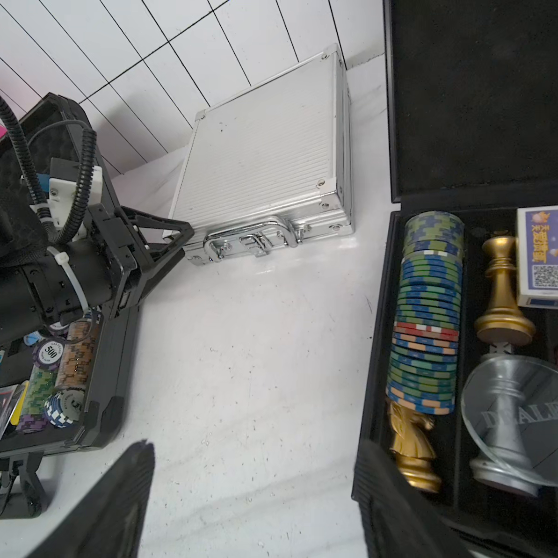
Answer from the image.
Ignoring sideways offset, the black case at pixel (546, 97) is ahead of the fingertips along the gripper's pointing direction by 17 cm.
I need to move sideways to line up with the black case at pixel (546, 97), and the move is 19 cm right.
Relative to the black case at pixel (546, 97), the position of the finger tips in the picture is lower.
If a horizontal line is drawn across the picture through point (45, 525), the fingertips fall above it.
